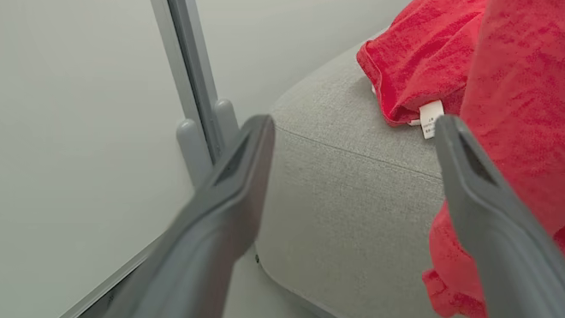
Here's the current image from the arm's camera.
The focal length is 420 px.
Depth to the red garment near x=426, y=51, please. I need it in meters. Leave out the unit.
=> 0.375
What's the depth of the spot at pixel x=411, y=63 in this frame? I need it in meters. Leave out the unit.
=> 0.387
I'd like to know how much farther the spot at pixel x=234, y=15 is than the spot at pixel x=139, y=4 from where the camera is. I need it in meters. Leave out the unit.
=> 0.128
